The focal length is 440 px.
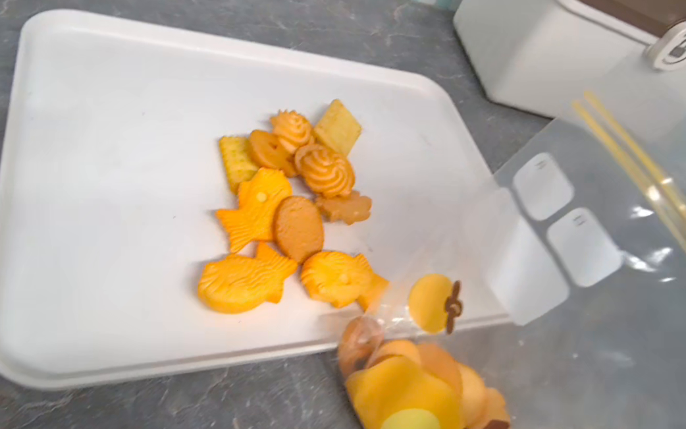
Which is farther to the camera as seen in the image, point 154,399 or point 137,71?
point 137,71

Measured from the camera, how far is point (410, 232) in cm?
35.7

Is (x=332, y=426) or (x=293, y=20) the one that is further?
(x=293, y=20)

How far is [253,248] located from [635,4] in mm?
453

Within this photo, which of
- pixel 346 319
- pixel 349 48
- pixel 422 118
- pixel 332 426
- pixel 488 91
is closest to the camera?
pixel 332 426

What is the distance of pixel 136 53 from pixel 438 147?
27.8 centimetres

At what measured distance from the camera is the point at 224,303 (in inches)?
9.48

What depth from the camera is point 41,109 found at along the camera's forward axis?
28.4cm

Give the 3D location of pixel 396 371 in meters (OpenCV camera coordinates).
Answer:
(0.028, 0.076, 0.225)

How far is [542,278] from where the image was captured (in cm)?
19.0

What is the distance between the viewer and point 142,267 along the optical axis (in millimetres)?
250

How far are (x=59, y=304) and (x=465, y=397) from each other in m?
0.21

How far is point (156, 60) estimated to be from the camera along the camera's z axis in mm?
354

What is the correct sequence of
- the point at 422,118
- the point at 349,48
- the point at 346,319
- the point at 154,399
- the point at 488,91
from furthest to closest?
the point at 488,91
the point at 349,48
the point at 422,118
the point at 346,319
the point at 154,399

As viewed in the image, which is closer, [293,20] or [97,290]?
[97,290]

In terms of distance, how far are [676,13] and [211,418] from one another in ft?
1.87

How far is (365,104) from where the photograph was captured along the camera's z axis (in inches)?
17.12

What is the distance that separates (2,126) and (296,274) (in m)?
0.20

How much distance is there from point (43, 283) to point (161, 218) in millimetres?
72

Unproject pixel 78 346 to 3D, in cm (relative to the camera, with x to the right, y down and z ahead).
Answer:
(-13.1, 6.1, 21.4)

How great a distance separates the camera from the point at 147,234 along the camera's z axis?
0.865ft

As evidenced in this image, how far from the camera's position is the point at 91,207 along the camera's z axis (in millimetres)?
259

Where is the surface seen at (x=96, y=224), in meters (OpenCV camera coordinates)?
(-0.143, 0.006, 0.255)
